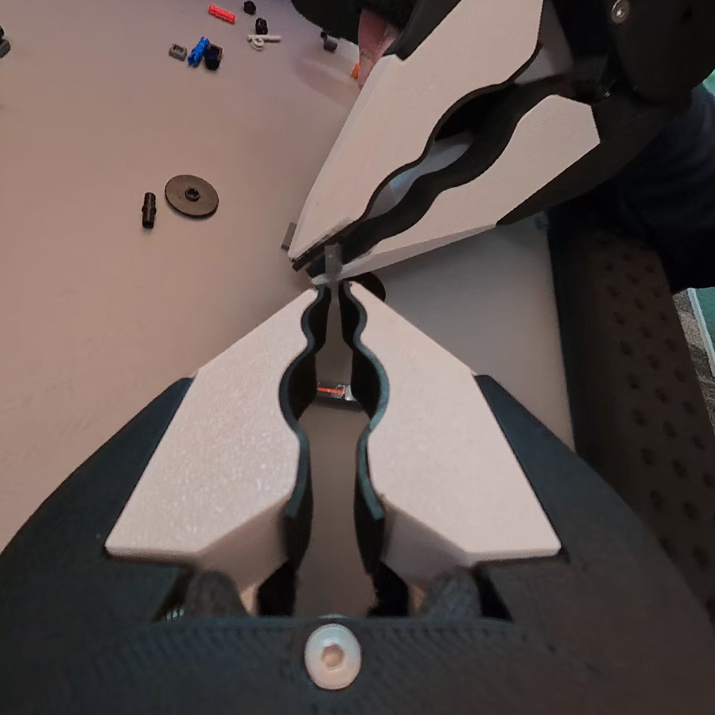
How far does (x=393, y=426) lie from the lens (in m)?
0.08

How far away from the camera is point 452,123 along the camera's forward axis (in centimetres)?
16.9

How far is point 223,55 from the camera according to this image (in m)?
0.26

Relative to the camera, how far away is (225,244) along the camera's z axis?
8.16 inches

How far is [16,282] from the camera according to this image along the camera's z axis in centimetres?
16.1

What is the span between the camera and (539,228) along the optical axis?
33.2 cm

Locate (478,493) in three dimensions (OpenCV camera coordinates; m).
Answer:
(0.018, 0.021, 0.073)

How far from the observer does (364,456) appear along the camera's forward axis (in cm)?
7.9

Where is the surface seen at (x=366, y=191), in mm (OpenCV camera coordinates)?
(3, -50, 135)

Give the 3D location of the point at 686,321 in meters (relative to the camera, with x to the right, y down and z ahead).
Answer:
(1.345, -0.156, 1.955)

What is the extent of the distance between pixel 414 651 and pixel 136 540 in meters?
0.04

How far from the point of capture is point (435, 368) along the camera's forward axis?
0.10 m

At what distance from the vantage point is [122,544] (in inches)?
2.52
